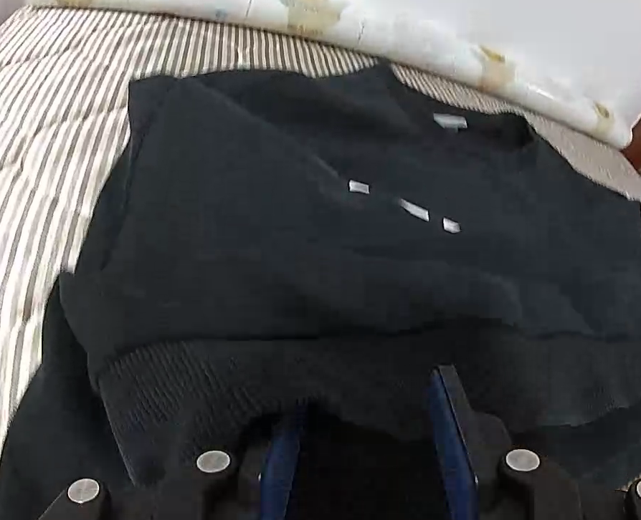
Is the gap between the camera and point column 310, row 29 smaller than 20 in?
Yes
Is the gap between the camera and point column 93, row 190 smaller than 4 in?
No
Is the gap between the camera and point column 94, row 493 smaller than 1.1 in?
No
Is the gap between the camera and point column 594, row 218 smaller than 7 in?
No
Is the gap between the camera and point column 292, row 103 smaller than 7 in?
No
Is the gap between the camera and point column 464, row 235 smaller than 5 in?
No
